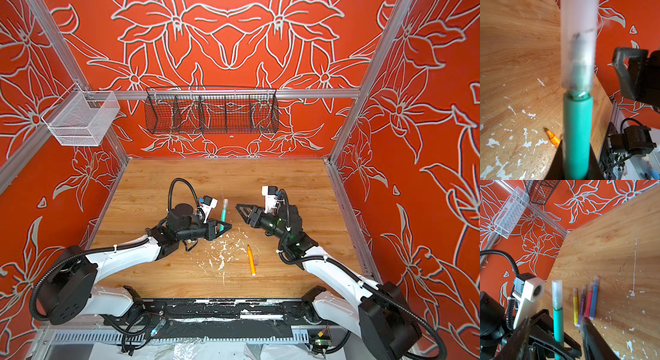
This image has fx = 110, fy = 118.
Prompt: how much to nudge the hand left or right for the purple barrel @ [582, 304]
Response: Right: 0.10 meters.

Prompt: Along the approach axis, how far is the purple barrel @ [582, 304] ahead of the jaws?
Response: Approx. 0.21 meters.

